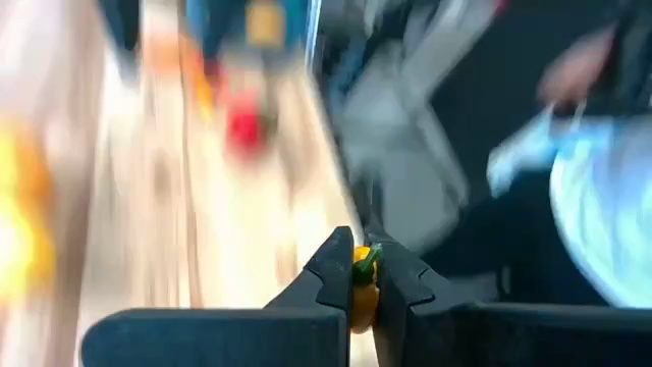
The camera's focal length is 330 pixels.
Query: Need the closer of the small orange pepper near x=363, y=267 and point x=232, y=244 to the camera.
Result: the small orange pepper near x=363, y=267
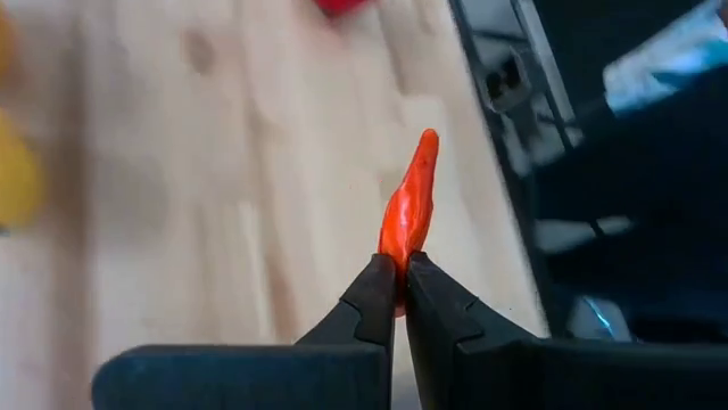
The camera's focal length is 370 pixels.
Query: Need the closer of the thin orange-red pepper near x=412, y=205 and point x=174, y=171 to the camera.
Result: the thin orange-red pepper near x=412, y=205
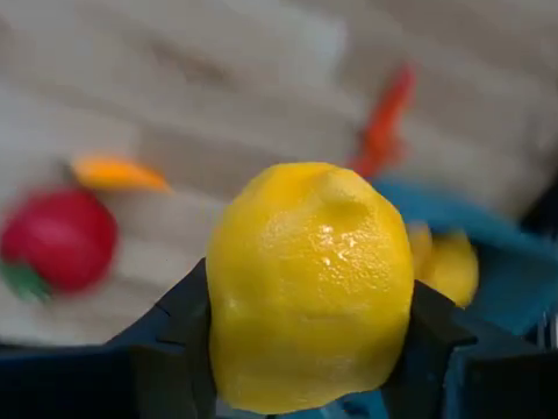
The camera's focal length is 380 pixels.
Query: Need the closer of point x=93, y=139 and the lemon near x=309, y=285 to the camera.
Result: the lemon near x=309, y=285
